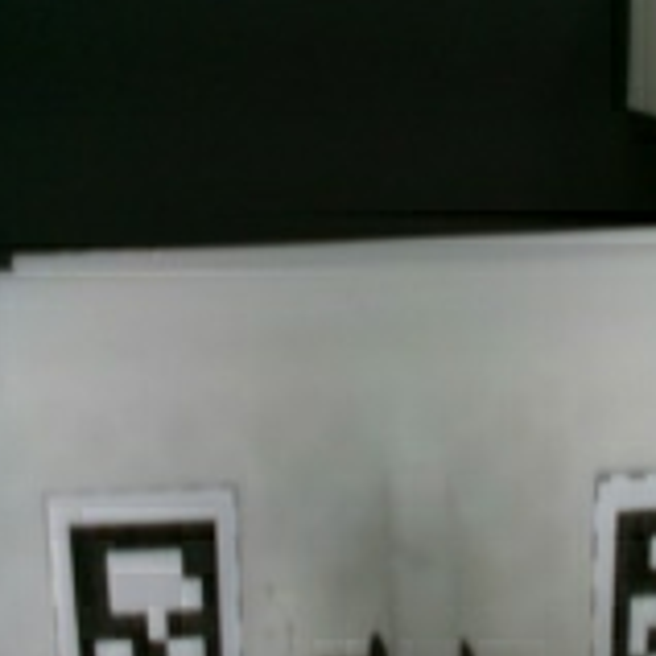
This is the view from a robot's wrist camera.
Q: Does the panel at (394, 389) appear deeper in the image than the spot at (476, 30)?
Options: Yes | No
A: No
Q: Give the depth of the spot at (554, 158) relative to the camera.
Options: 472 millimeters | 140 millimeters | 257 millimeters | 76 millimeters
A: 140 millimeters
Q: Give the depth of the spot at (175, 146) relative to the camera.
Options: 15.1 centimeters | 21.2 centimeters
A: 15.1 centimeters
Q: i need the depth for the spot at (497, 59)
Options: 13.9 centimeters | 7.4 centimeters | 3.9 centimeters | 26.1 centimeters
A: 13.9 centimeters
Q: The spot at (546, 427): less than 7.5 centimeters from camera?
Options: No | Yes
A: No
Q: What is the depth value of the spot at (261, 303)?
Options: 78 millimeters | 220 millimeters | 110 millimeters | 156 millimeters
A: 110 millimeters
